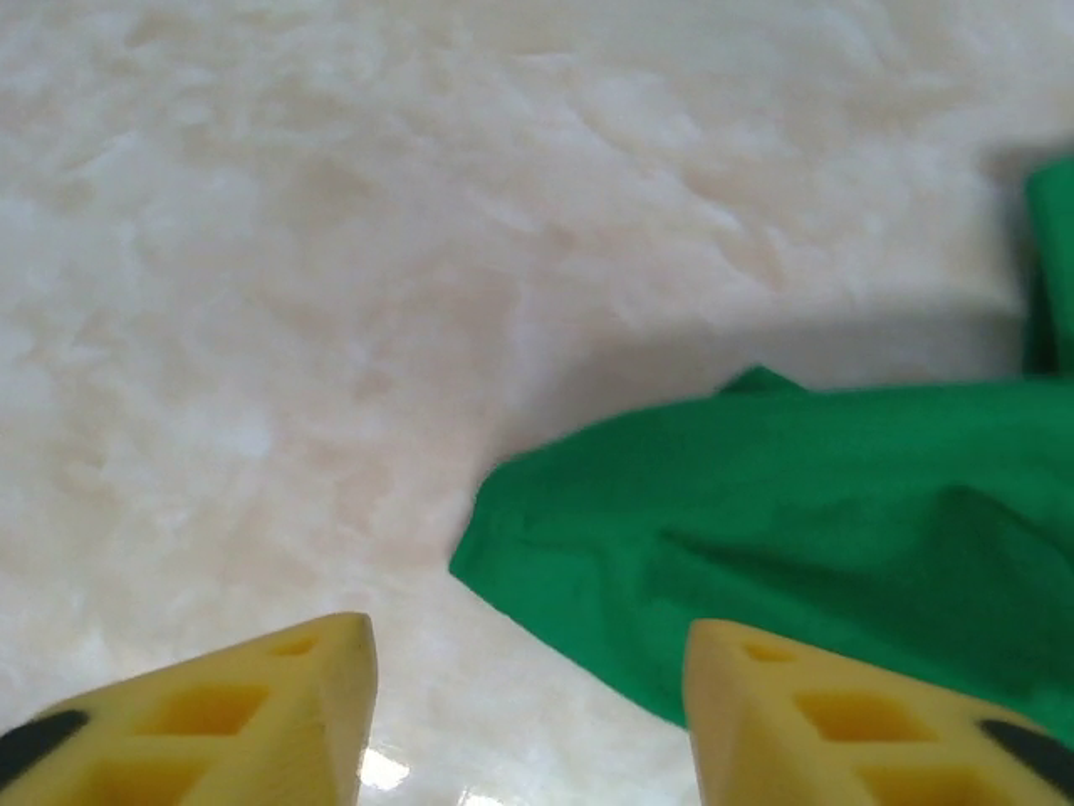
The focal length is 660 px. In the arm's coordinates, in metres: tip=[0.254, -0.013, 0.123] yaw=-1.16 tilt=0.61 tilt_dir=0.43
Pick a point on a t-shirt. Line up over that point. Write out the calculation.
T-shirt: pixel (806, 506)
Where the gripper would land: (534, 581)
Offset right in the image: about 0.076 m
Offset up in the image: about 0.021 m
Image right, in the arm's axes = (cos(yaw), sin(yaw)) = (cos(-1.16), sin(-1.16)) = (0.399, -0.917)
Image up, in the arm's axes = (-sin(yaw), cos(yaw)) = (0.917, 0.399)
Move = offset right * image right + offset up * image up = 0.076 * (0.399, -0.917) + 0.021 * (0.917, 0.399) = (0.050, -0.061) m
Goal = tip + move = (0.254, -0.013) + (0.050, -0.061) = (0.304, -0.074) m
Length of the move = sqrt(0.050^2 + (-0.061)^2) = 0.079 m
Lined up to begin with (within 0.02 m)? 0.079 >= 0.02, so no
